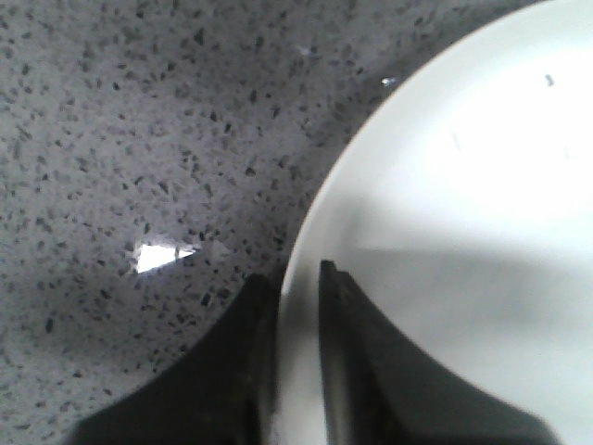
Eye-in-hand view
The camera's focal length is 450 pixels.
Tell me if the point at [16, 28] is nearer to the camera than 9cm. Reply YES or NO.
NO
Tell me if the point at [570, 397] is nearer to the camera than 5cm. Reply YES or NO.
NO
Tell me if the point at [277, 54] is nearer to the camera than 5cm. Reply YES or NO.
NO
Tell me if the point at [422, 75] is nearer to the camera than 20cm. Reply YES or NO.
YES
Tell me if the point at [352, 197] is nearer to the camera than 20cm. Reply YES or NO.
YES
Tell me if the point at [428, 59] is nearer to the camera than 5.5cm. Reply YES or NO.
NO
